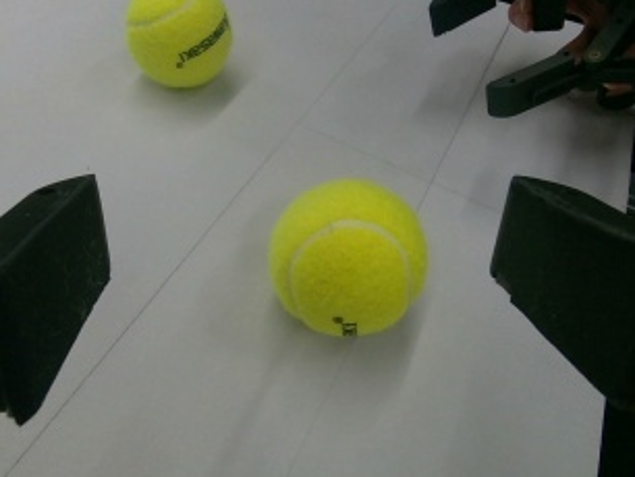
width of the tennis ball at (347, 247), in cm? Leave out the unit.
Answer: 6.3
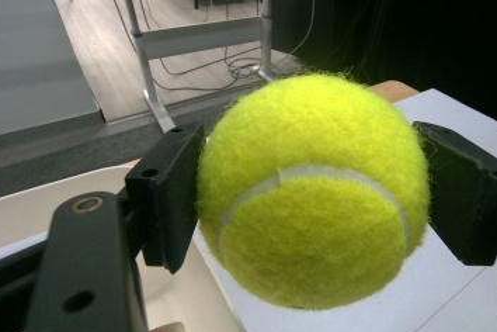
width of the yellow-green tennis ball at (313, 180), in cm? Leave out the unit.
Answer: 6.7
